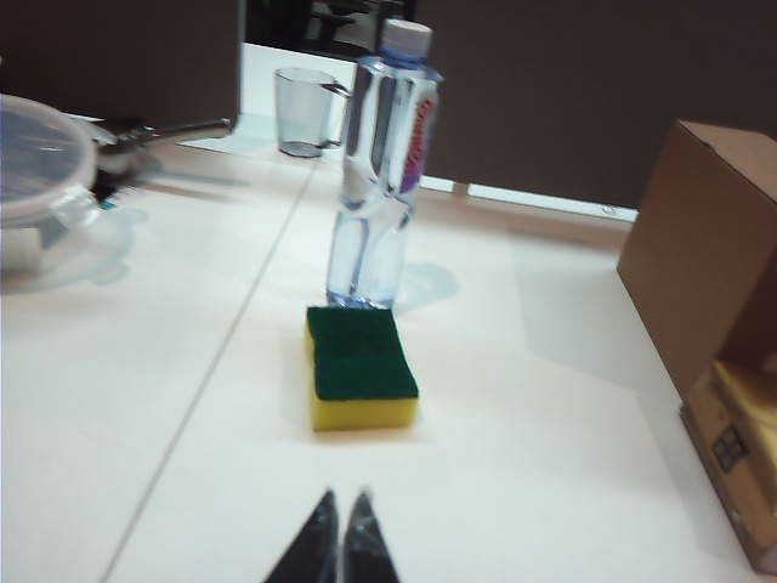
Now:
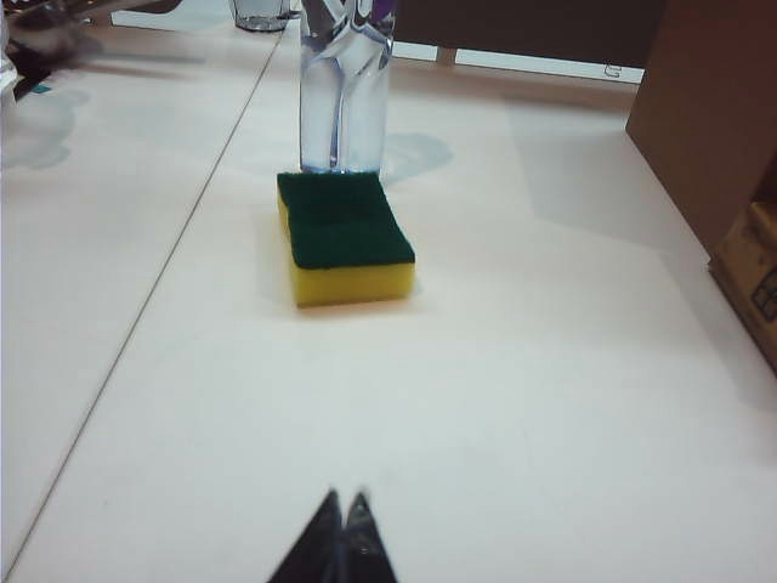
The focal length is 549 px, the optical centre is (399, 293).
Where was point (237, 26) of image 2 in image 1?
[280, 150]
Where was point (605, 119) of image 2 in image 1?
[598, 256]
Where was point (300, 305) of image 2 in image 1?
[316, 429]
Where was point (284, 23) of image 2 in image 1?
[321, 151]
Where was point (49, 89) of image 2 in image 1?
[113, 206]
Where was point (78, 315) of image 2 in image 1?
[130, 428]
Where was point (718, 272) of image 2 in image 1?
[687, 418]
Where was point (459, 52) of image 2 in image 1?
[471, 186]
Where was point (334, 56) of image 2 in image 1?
[365, 217]
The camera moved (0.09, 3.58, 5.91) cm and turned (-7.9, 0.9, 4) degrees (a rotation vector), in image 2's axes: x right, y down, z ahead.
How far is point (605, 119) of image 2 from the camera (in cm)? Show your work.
Match in image 1: (598, 256)
Lens distortion: small
Without the rotation = (598, 256) rotated by (7.9, -0.9, -4) degrees = (587, 165)
Disparity in y = 165 - 119 = 46 px
Pixels from centre = 165 - 293 = -128 px
Depth = (focal length * move down - pixels from centre * move ahead) / disparity = (549 * 3.58 - (-128) * 5.91) / 46 = (1965.42 - (-756.48)) / 46 = 2721.9 / 46 = 59.2 cm
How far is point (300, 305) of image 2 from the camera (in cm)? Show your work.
Match in image 1: (316, 429)
Lens distortion: small
Without the rotation = (316, 429) rotated by (7.9, -0.9, -4) degrees = (316, 357)
Disparity in y = 357 - 305 = 52 px
Pixels from centre = 357 - 293 = 64 px
Depth = (focal length * move down - pixels from centre * move ahead) / disparity = (549 * 3.58 - 64 * 5.91) / 52 = (1965.42 - 378.24) / 52 = 1587.18 / 52 = 30.5 cm
